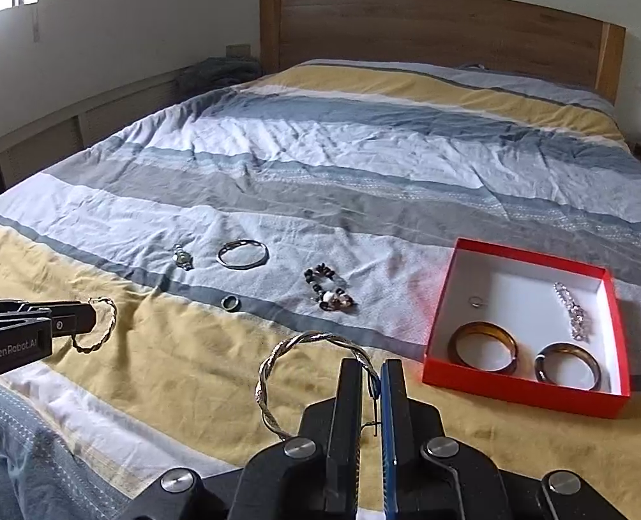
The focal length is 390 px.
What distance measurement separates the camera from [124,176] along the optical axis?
2.682 ft

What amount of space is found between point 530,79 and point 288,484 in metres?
1.80

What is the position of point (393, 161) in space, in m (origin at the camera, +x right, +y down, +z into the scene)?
(0.158, -0.219, 0.841)

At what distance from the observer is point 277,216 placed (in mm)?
605

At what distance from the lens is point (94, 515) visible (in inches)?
8.95

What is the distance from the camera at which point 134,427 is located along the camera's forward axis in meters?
0.31

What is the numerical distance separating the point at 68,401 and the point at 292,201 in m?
0.47

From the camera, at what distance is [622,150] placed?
40.09 inches

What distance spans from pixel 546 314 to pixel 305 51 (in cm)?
192.2

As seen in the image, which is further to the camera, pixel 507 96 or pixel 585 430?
pixel 507 96

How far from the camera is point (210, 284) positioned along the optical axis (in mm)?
481

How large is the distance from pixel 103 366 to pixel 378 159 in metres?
0.69

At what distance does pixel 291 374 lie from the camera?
1.186ft

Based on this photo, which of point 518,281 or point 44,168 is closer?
point 518,281

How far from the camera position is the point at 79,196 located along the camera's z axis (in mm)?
730

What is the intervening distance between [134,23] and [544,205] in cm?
200.3

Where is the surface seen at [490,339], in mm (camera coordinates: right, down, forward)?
(179, 85, 384)

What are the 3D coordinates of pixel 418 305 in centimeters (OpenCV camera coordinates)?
(11.0, 5.2, 43.4)

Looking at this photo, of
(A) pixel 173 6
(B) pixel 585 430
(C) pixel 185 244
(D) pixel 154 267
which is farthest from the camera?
(A) pixel 173 6

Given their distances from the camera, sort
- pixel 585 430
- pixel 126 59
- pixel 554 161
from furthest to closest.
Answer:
pixel 126 59 > pixel 554 161 > pixel 585 430

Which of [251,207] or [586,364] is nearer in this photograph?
[586,364]

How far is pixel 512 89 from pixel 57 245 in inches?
62.59

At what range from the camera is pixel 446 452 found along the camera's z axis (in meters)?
0.07
